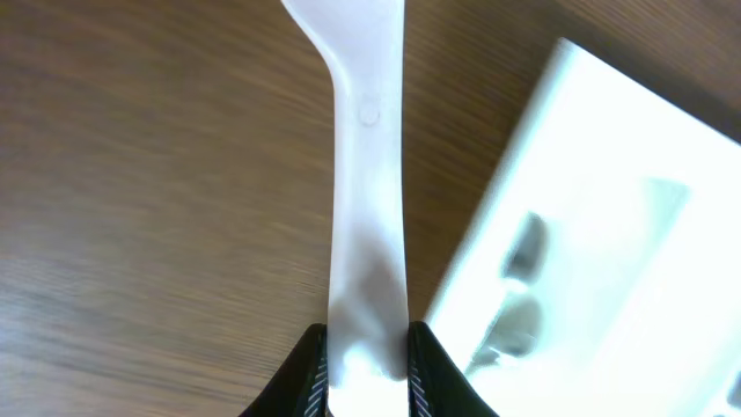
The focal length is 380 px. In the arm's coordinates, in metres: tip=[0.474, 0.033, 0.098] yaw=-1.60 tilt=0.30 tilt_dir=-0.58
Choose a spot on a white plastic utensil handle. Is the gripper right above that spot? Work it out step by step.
White plastic utensil handle: at (374, 359)
Going straight down, the gripper lands at: (368, 342)
Error right in the picture ≈ 0.001 m
Error up in the picture ≈ -0.003 m
Picture right, in the arm's axes = (cos(yaw), sin(yaw)) = (cos(-1.60), sin(-1.60)) = (-0.029, -1.000)
Picture up, in the arm's axes = (-sin(yaw), cos(yaw)) = (1.000, -0.029)
Move = error right × picture right + error up × picture up = 0.001 × (-0.029, -1.000) + (-0.003) × (1.000, -0.029) = (-0.003, -0.001) m
New position = tip + move = (0.474, 0.033) + (-0.003, -0.001) = (0.471, 0.032) m
Length of the move = √((-0.003)² + (-0.001)²) = 0.003 m
Lined up (within 0.02 m)? 0.003 < 0.02, so yes
